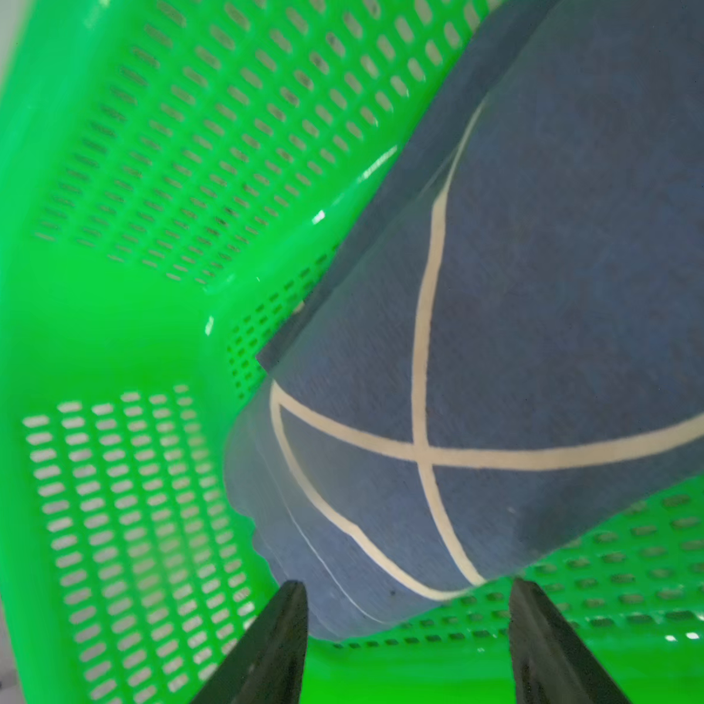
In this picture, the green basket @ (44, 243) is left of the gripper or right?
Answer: Left, judging by the image.
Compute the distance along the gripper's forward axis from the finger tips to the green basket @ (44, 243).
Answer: Roughly 10.5 centimetres.
